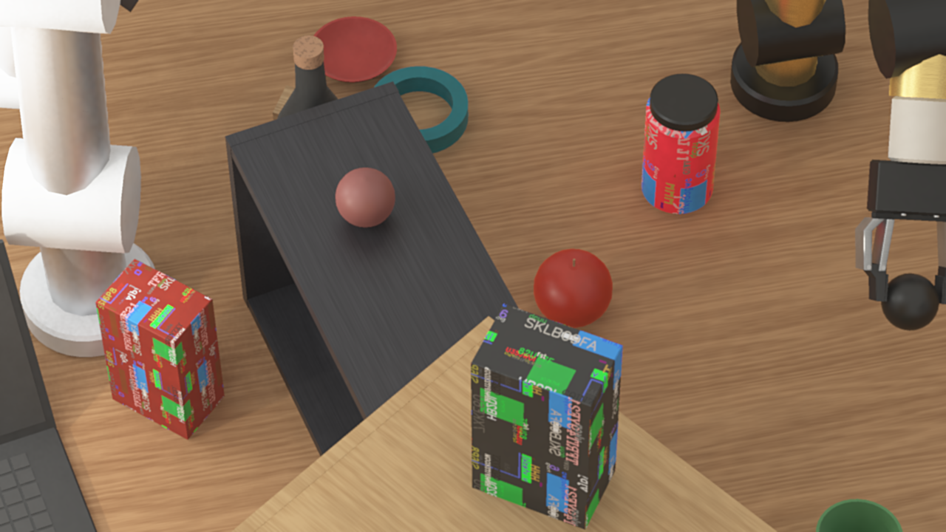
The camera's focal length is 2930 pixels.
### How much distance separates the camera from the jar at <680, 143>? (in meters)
about 3.05 metres

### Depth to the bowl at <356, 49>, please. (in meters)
about 3.29 metres

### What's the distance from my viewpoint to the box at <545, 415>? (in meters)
about 2.20 metres

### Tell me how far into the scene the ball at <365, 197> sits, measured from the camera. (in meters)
about 2.76 metres

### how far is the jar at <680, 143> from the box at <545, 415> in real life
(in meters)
about 0.90 metres

